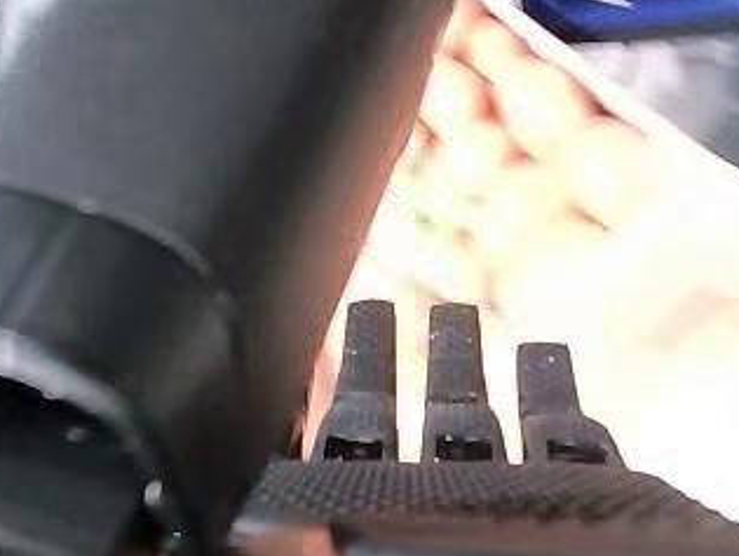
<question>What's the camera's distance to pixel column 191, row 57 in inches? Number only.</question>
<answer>2.4</answer>
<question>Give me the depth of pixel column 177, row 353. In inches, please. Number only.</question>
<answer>2.1</answer>
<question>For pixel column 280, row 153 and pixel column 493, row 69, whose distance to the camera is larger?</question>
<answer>pixel column 493, row 69</answer>
